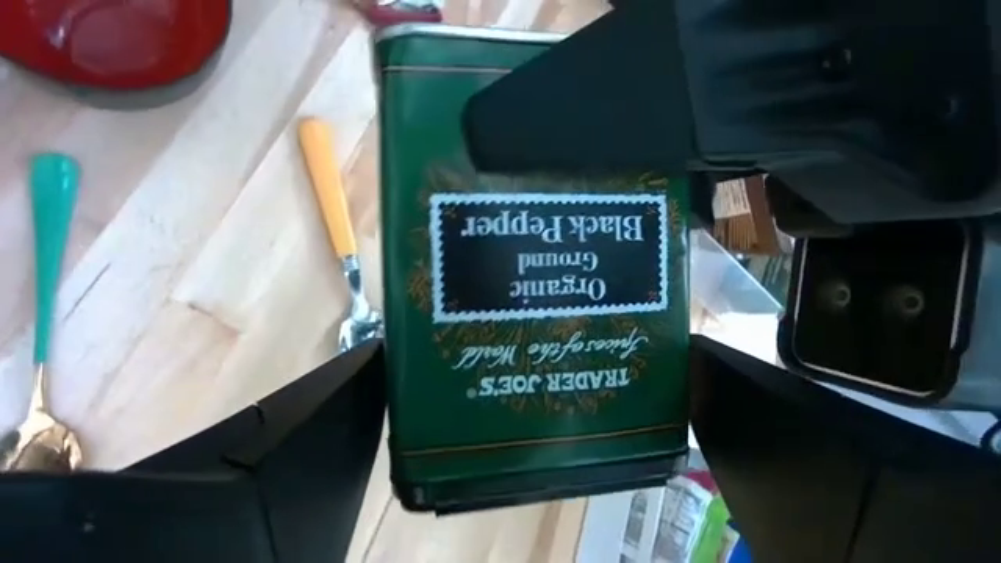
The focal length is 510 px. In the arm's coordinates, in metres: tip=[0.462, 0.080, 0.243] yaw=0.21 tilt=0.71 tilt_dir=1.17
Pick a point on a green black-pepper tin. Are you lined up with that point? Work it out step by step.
Green black-pepper tin: pixel (529, 268)
Spot straight below the gripper: (546, 365)
Offset right in the picture: about -0.016 m
Offset up in the picture: about 0.016 m
Picture right, in the arm's axes = (cos(yaw), sin(yaw)) = (cos(0.21), sin(0.21)) = (0.978, 0.208)
Picture up, in the arm's axes = (-sin(yaw), cos(yaw)) = (-0.208, 0.978)
Move = offset right * picture right + offset up * picture up = -0.016 * (0.978, 0.208) + 0.016 * (-0.208, 0.978) = (-0.019, 0.012) m
Goal = tip + move = (0.462, 0.080) + (-0.019, 0.012) = (0.443, 0.092) m
Length of the move = sqrt((-0.019)^2 + 0.012^2) = 0.022 m
Lined up (within 0.02 m)? 0.022 >= 0.02, so no
